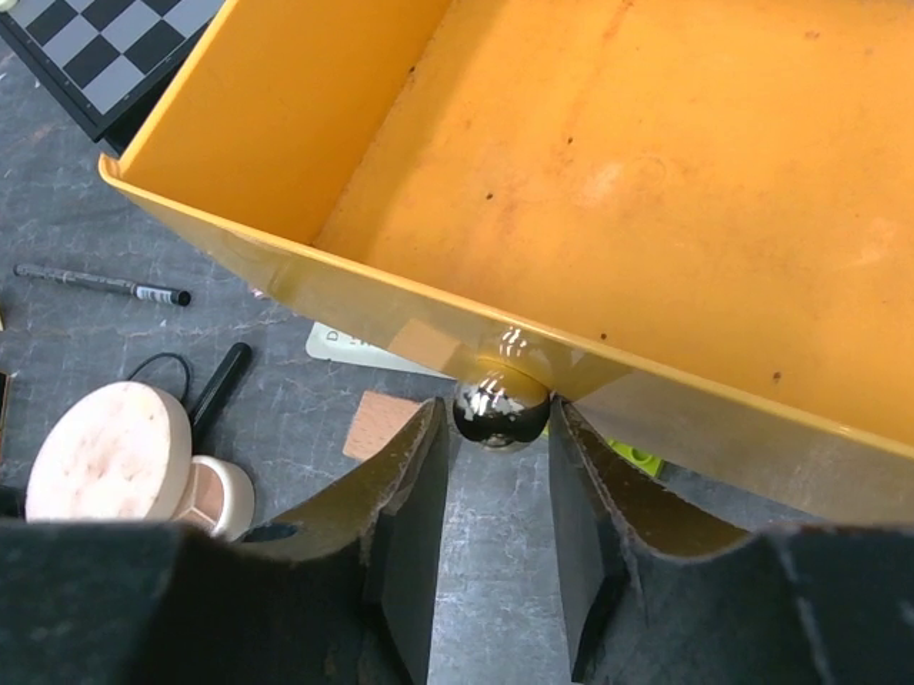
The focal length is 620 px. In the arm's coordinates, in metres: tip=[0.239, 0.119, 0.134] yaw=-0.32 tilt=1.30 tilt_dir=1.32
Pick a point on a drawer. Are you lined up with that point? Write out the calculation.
Drawer: at (701, 186)
Where the gripper would land, going straight down: (497, 413)
Error right in the picture ≈ 0.058 m
Error up in the picture ≈ 0.076 m
Picture right, in the arm's axes = (cos(yaw), sin(yaw)) = (cos(-0.32), sin(-0.32)) = (0.949, -0.315)
Picture up, in the arm's axes = (-sin(yaw), cos(yaw)) = (0.315, 0.949)
Move = error right × picture right + error up × picture up = 0.058 × (0.949, -0.315) + 0.076 × (0.315, 0.949) = (0.079, 0.054) m
Goal = tip + move = (0.239, 0.119) + (0.079, 0.054) = (0.318, 0.173) m
Distance to move = √(0.079² + 0.054²) = 0.096 m
Lined up (within 0.02 m)? 0.096 ≥ 0.02, so no
